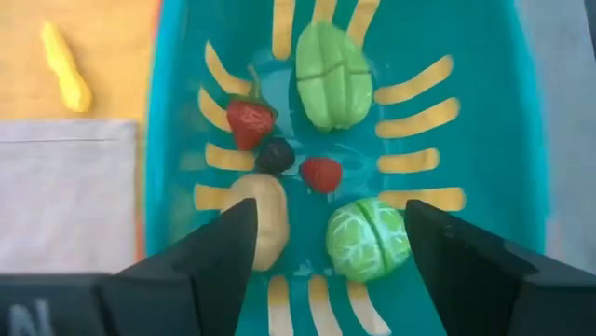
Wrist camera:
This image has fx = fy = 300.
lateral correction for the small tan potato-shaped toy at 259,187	Left: 0.03 meters
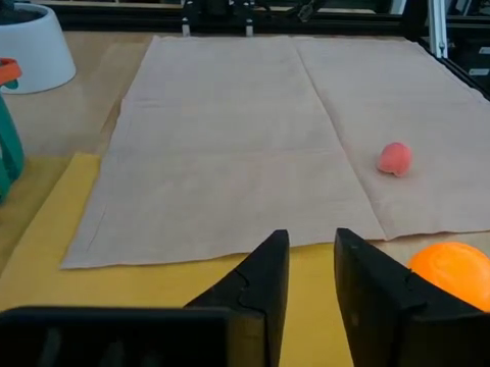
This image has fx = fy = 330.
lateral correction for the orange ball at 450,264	Right: 0.08 meters
